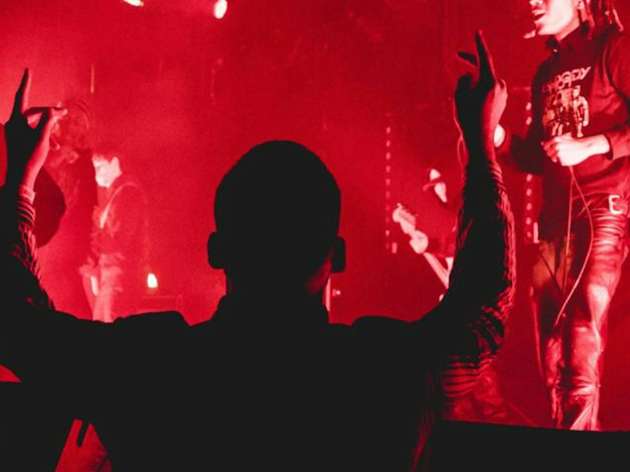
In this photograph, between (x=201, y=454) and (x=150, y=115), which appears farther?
(x=150, y=115)

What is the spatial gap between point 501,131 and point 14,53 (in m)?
5.15

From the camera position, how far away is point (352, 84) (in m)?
9.77

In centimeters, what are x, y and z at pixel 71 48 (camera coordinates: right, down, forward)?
(-258, -199, 1037)

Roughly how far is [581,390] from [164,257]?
696 cm

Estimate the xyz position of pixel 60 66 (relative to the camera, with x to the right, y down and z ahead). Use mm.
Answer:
(-2681, -1789, 10294)

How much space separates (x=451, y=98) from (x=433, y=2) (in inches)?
34.7

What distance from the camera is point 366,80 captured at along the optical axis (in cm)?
968

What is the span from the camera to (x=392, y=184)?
30.8 ft

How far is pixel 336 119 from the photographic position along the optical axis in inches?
388

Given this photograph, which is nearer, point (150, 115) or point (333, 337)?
point (333, 337)

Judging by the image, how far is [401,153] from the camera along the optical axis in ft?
30.6

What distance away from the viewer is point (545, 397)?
25.7 feet

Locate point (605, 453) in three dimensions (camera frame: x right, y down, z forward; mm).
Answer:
(527, 400, 1891)

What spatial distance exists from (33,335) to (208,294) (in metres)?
9.14

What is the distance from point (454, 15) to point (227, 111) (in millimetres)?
2800

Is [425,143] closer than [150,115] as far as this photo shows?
Yes

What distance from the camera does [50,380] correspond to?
144 cm

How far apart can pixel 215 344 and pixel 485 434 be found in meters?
0.87

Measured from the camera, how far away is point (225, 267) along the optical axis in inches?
59.4

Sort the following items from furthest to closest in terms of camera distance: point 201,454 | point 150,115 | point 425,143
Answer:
point 150,115, point 425,143, point 201,454

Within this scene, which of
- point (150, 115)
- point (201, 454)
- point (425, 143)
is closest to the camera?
point (201, 454)

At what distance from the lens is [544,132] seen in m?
5.13
